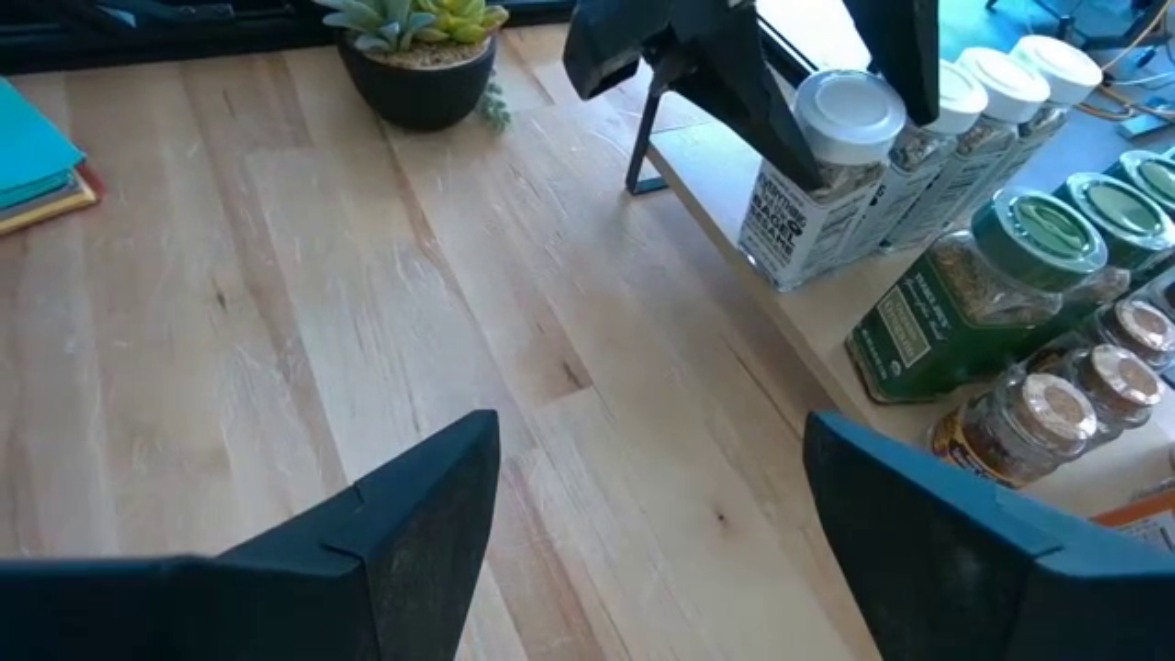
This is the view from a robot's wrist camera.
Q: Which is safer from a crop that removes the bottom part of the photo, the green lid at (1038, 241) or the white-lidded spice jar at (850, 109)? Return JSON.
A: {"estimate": "the white-lidded spice jar"}
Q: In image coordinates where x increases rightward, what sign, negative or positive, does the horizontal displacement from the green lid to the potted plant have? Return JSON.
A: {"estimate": "negative"}
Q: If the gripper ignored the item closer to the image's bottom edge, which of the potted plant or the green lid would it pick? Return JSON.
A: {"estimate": "the potted plant"}
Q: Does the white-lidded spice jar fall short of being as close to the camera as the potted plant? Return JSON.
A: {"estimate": "no"}
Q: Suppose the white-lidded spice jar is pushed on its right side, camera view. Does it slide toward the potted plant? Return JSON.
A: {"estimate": "yes"}
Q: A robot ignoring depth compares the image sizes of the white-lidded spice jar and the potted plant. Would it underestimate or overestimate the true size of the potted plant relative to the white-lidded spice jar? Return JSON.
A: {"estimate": "underestimate"}
